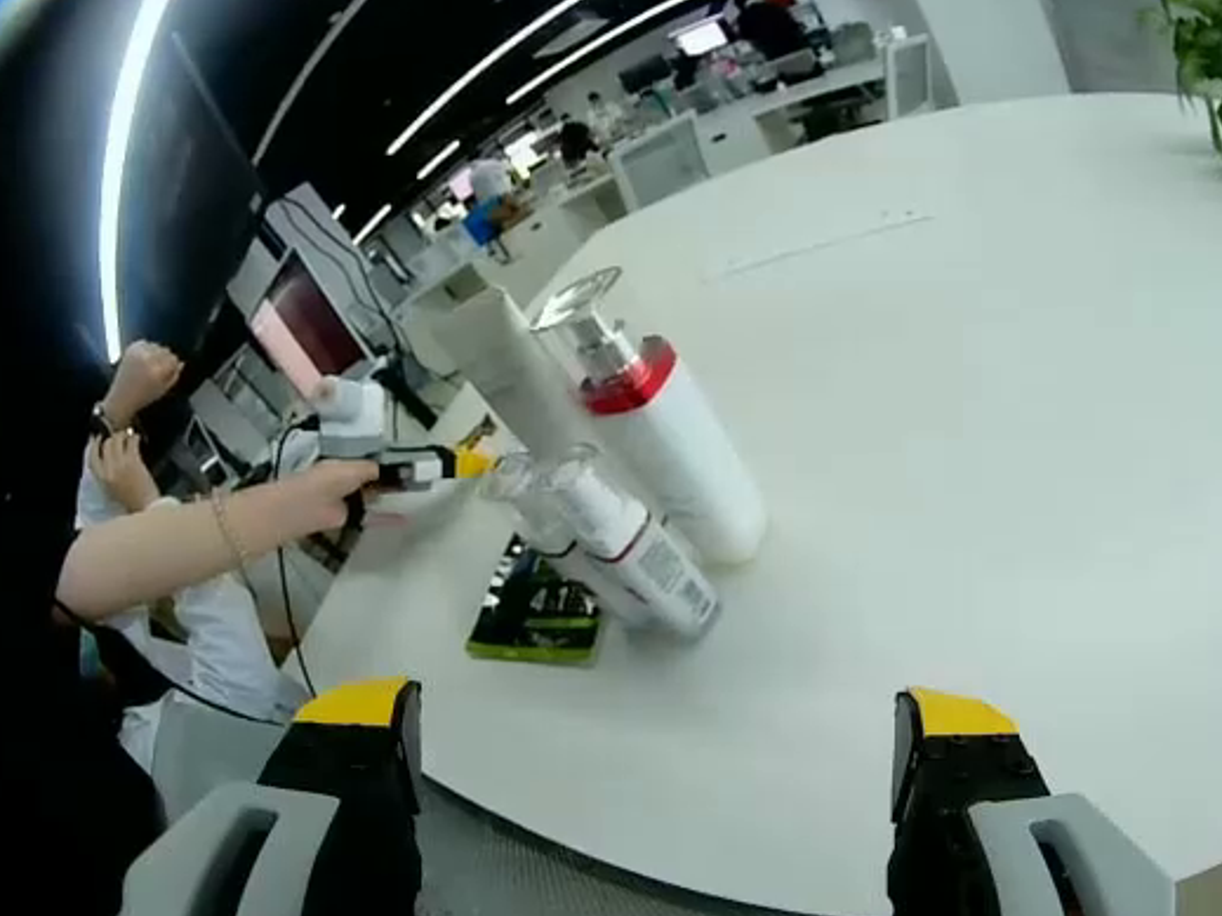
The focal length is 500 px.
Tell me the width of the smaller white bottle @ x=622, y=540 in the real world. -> roughly 31 mm
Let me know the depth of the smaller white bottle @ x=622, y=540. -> roughly 199 mm
